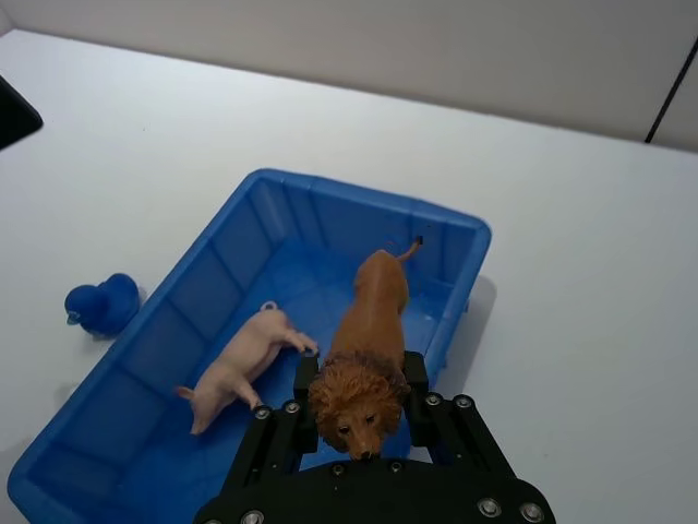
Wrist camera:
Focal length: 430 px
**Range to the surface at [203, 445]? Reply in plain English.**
I'd say 273 mm.

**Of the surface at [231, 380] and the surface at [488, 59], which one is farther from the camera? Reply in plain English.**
The more distant is the surface at [488, 59].

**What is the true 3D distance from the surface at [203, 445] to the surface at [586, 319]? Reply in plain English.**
About 266 mm apart.

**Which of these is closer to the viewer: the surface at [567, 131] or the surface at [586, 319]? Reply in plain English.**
Closer: the surface at [586, 319]

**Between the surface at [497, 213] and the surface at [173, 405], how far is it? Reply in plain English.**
Around 286 mm.

